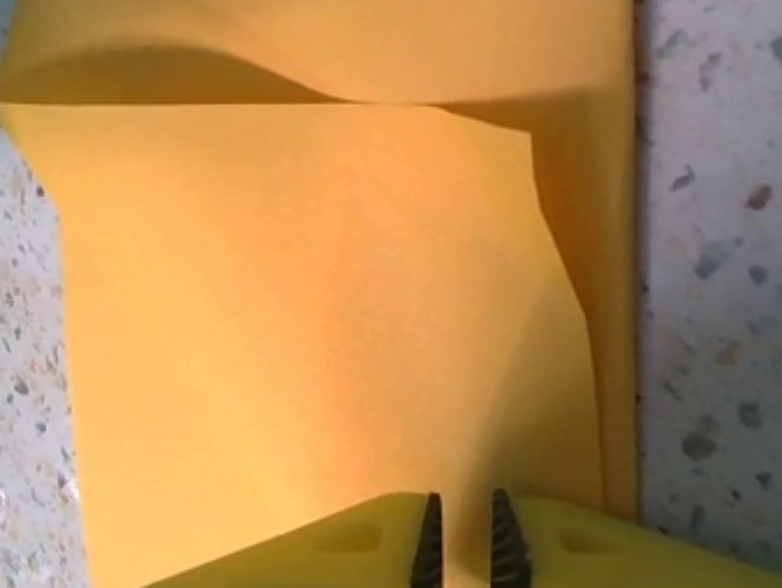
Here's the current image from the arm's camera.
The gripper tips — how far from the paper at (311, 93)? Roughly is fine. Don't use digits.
Two inches.

